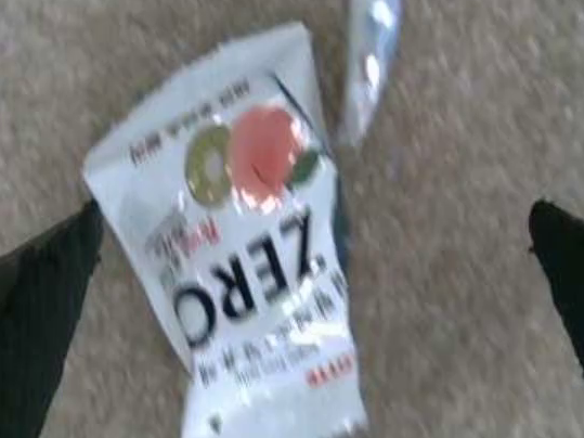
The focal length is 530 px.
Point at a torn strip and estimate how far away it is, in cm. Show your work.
Pixel: (376, 29)
Opposite edges: (348, 24), (400, 29)
Size in pixels = √((400 - 348)² + (29 - 24)²) = 52 px
True size ≈ 1.4 cm
Distance from the camera = focal length · true size / size in pixels = 530 · 1.4 / 52 = 14.3 cm
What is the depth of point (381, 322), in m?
0.154
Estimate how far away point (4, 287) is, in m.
0.087
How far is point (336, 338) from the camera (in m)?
0.139
